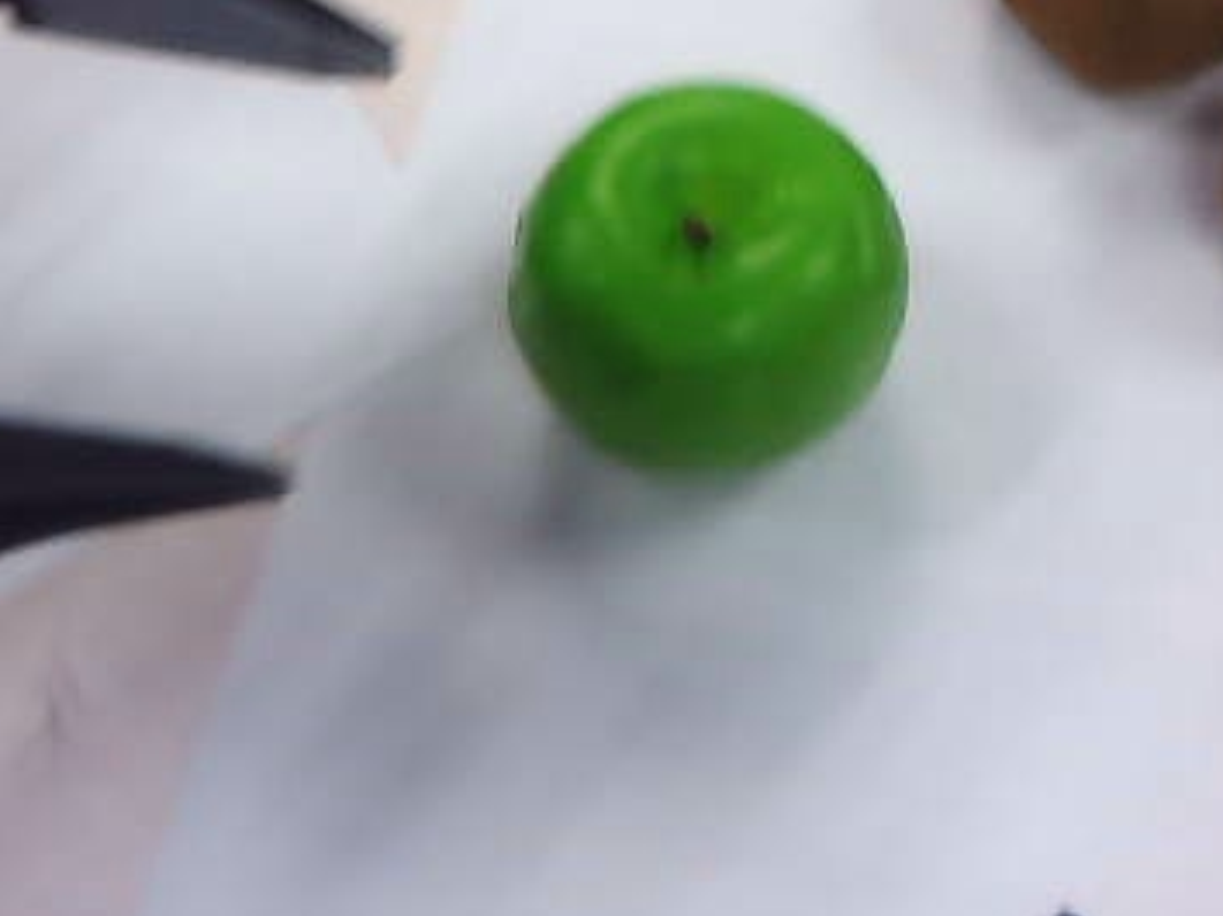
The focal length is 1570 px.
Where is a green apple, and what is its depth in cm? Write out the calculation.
Position in the image: (713, 260)
Edges: (570, 419), (849, 140)
Apparent size = sqrt((849 - 570)^2 + (419 - 140)^2) = 395 px
True size: about 7.8 cm
Distance = focal length * true size / apparent size = 1570 * 7.8 / 395 = 31.0 cm
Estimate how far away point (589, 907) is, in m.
0.311
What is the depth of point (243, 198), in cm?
39.3
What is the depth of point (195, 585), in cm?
34.9
